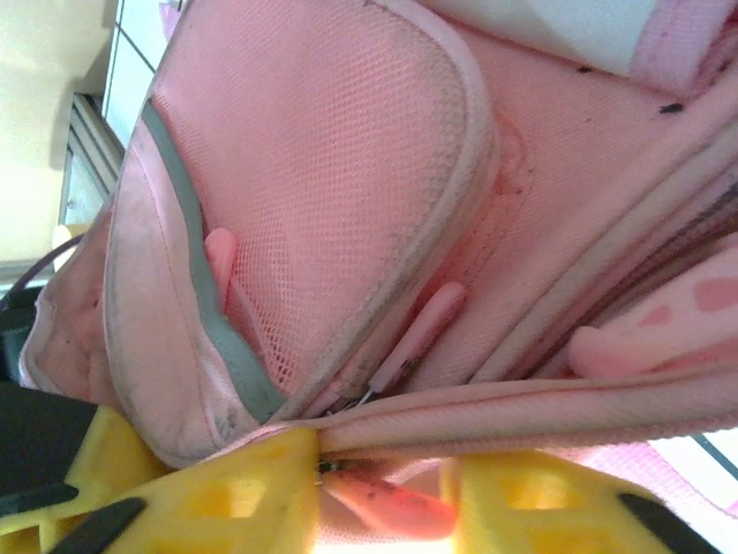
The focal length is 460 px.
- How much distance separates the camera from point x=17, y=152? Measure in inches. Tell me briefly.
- Measured from the camera, point x=17, y=152 is 21.4 in away.
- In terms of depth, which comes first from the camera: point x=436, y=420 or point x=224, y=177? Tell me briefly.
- Between point x=436, y=420 and point x=224, y=177, the lens is nearest to point x=436, y=420.
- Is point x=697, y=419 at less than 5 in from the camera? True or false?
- True
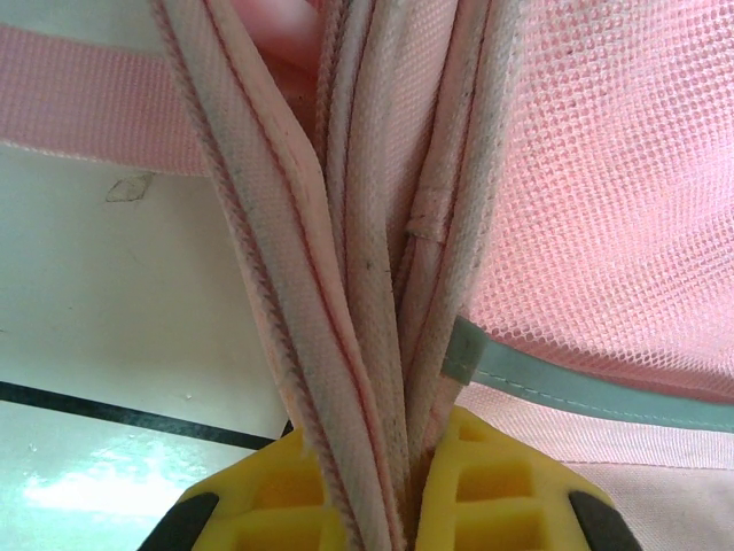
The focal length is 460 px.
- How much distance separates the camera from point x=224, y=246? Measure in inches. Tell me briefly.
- Measured from the camera, point x=224, y=246 is 4.5 in away.
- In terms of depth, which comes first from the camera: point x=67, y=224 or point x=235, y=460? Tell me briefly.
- Between point x=67, y=224 and point x=235, y=460, the lens is nearest to point x=67, y=224.
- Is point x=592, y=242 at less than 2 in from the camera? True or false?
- False
